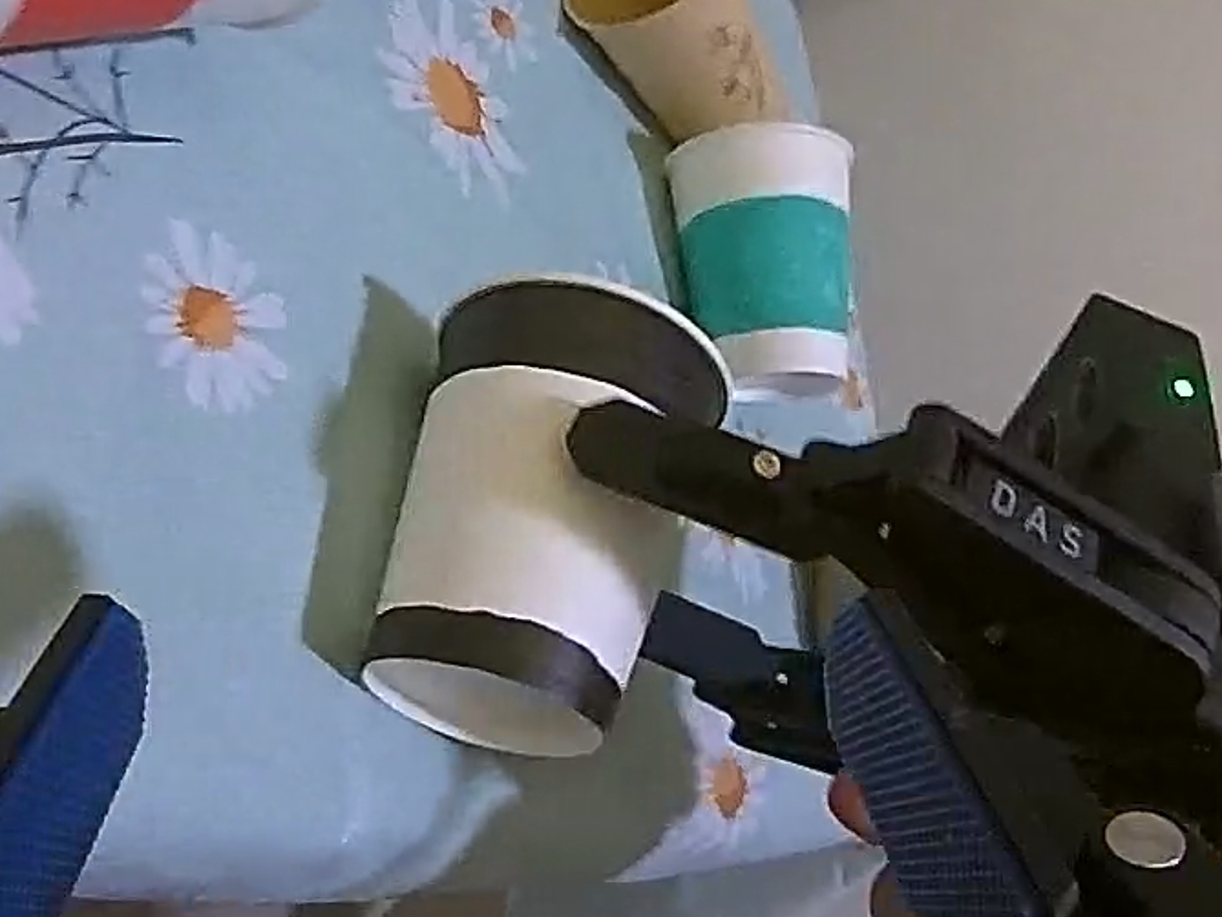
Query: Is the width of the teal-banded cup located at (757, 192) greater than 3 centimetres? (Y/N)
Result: Y
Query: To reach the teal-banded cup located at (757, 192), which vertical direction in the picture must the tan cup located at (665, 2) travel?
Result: down
